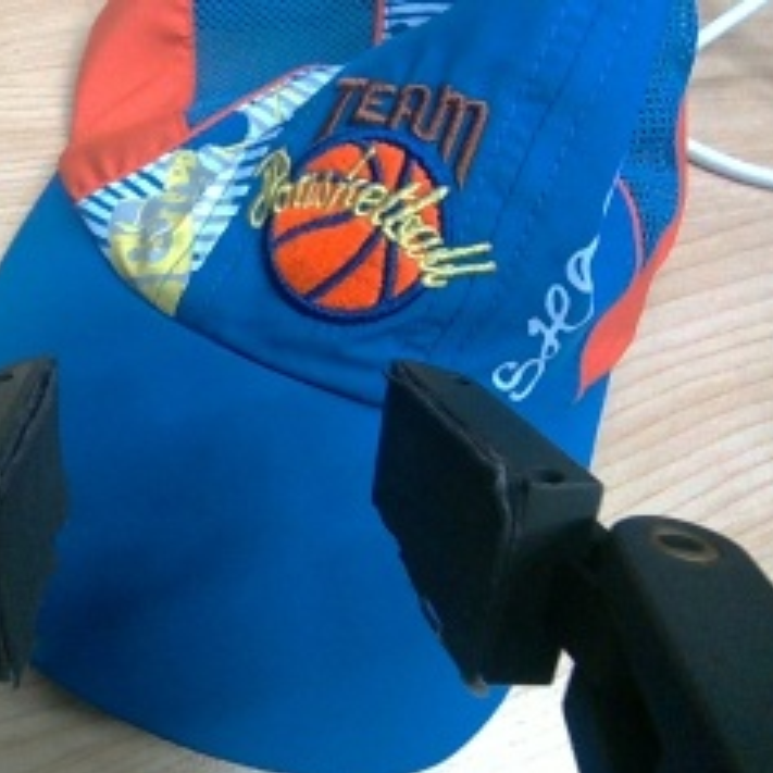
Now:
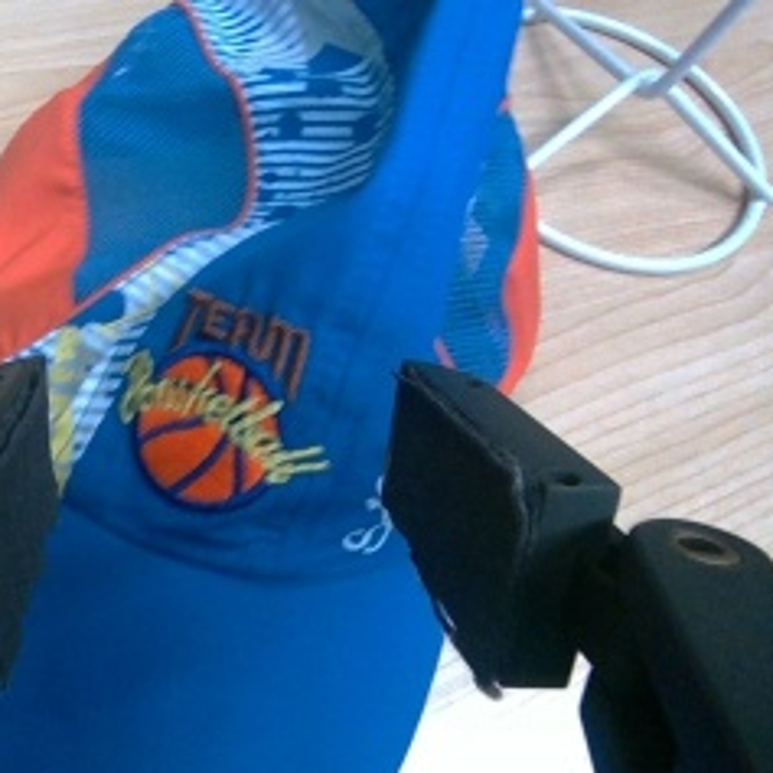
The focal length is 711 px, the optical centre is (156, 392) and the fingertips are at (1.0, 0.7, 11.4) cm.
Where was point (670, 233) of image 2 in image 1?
out of view
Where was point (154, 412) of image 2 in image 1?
[291, 212]
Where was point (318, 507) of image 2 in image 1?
[475, 321]
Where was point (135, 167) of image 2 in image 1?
[253, 9]
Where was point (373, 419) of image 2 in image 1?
[555, 213]
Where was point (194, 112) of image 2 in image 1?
out of view
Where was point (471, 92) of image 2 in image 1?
out of view
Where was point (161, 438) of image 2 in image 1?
[298, 239]
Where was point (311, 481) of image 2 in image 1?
[472, 285]
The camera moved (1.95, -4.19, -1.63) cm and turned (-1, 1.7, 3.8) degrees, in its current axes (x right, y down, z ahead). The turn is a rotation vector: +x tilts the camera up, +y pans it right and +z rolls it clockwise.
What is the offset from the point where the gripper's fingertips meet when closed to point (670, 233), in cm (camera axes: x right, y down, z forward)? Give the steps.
Match in image 1: out of view, so can't triangulate
Depth by eye ≈ 26.6 cm
Right of the camera ≈ 19.4 cm
Down from the camera ≈ -6.0 cm
From the fingertips = (right, down, depth) − fingertips = (19.4, -6.0, 26.6) − (1.0, 0.7, 11.4) = (18.4, -6.7, 15.2) cm
Between the fingers? no
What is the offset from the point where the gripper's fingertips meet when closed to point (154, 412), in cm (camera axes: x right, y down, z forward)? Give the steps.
Match in image 1: (291, 212)
Lens distortion: small
Corrected for the turn = (291, 212) rotated by (1, -1.7, -3.8) degrees = (257, 192)
Parallax in y = 192 − 412 = -220 px
Pixels from centre = 192 − 392 = -200 px
Depth = (focal length × move down − pixels from centre × move ahead) / parallax = (711 × (-4.19) − (-200) × (-1.63)) / (-220) = (-2979.09 − 326) / (-220) = -3305.09 / (-220) = 15.0 cm
Right of the camera = (x − centre x) × depth / focal length = (154 − 156) × 15.0 / 711 = 0.0 cm
Down from the camera = (y − centre y) × depth / focal length = (412 − 392) × 15.0 / 711 = 0.4 cm
From the fingertips = (right, down, depth) − fingertips = (0.0, 0.4, 15.0) − (1.0, 0.7, 11.4) = (-1.0, -0.3, 3.6) cm
Between the fingers? no
